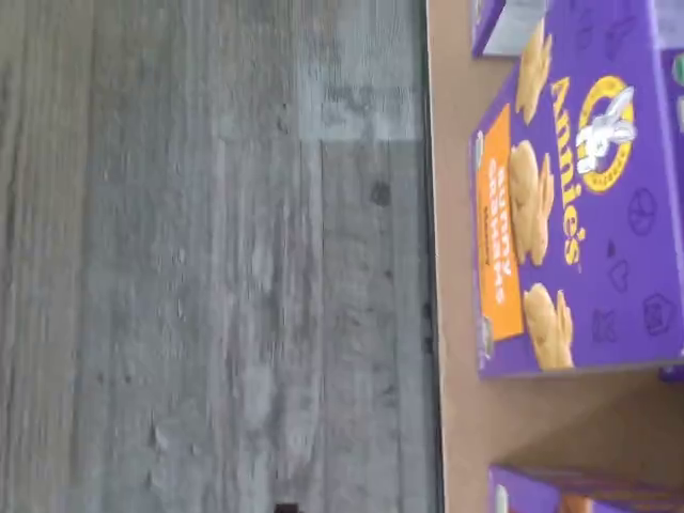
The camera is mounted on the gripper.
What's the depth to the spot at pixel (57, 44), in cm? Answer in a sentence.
The spot at pixel (57, 44) lies at roughly 44.6 cm from the camera.
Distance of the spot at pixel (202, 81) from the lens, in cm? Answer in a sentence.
The distance from the camera to the spot at pixel (202, 81) is 44.9 cm.
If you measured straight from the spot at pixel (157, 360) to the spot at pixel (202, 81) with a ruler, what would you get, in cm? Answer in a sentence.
The real-world distance between the spot at pixel (157, 360) and the spot at pixel (202, 81) is approximately 19.3 cm.
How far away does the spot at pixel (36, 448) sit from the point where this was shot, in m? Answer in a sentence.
From where the picture was taken, the spot at pixel (36, 448) is about 0.395 m away.
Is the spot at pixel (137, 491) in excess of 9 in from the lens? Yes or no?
yes
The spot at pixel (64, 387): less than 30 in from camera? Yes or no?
yes
